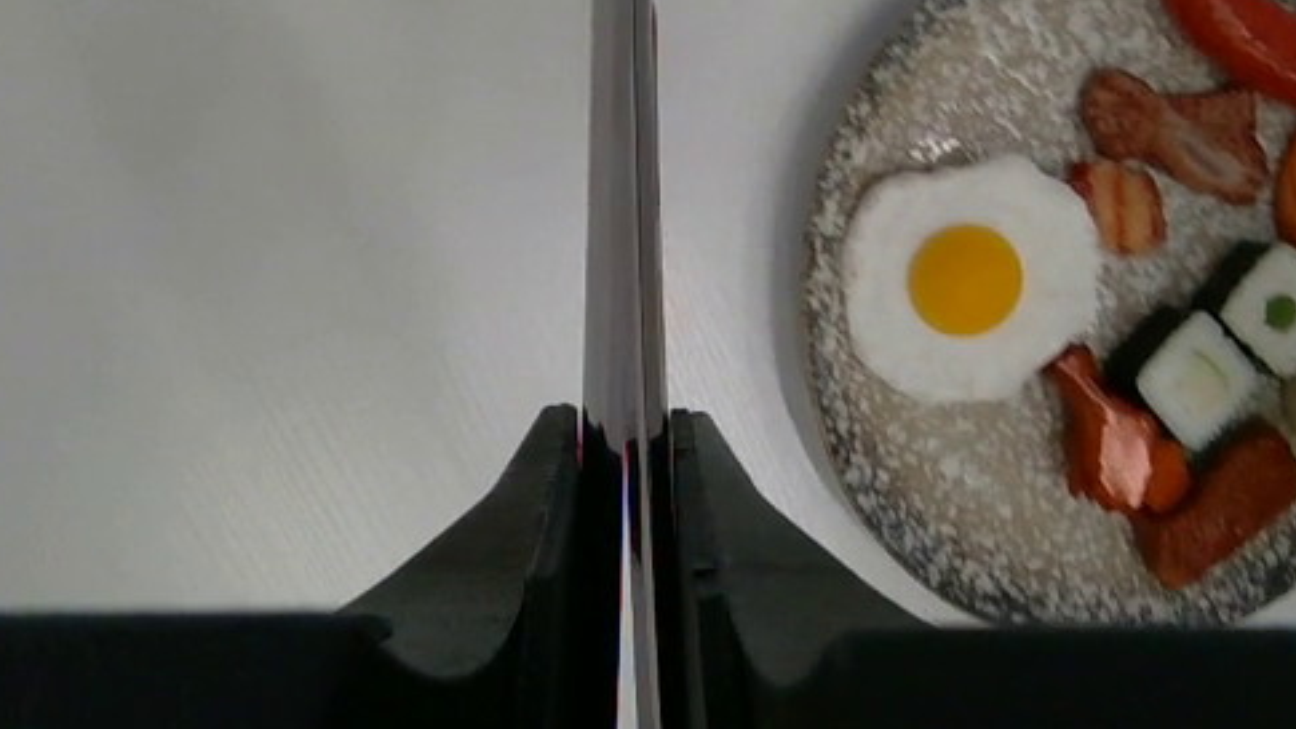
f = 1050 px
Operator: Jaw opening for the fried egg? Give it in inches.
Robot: around 3.6 inches
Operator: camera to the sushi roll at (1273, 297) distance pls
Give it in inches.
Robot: around 14.9 inches
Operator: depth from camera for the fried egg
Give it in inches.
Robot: around 14.2 inches
